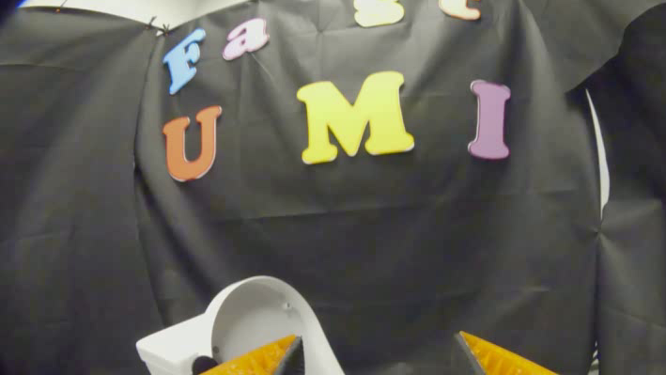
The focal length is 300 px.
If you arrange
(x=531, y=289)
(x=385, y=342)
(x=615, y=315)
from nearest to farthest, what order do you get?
1. (x=615, y=315)
2. (x=531, y=289)
3. (x=385, y=342)

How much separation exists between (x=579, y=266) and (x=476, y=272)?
15.41 inches

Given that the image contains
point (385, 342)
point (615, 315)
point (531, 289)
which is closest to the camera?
point (615, 315)

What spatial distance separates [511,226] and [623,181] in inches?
18.05

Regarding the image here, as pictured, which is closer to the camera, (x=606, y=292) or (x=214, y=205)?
(x=606, y=292)

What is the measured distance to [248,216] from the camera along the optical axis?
1.164 metres

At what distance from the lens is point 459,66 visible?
933 millimetres

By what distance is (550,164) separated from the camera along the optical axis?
803 millimetres

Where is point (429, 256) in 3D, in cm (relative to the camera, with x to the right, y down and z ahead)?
(34.4, 28.0, 102.1)

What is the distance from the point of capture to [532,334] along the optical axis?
2.782 feet

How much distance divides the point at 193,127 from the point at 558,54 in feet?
4.660

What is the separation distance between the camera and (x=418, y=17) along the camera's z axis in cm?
96.0

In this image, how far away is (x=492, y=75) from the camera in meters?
0.891

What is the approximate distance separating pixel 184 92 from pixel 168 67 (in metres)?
0.264

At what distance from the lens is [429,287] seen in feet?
3.359

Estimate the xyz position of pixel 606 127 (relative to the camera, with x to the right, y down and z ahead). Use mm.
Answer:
(786, -246, 604)

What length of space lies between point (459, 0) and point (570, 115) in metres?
0.683

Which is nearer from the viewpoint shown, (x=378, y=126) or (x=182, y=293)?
(x=378, y=126)

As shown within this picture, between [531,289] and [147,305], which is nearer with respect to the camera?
[531,289]

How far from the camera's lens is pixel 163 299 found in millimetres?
1229

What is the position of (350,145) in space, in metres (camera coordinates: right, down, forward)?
(0.058, -0.167, 1.029)

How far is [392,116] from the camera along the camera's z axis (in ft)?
3.238

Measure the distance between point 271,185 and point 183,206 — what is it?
451 mm
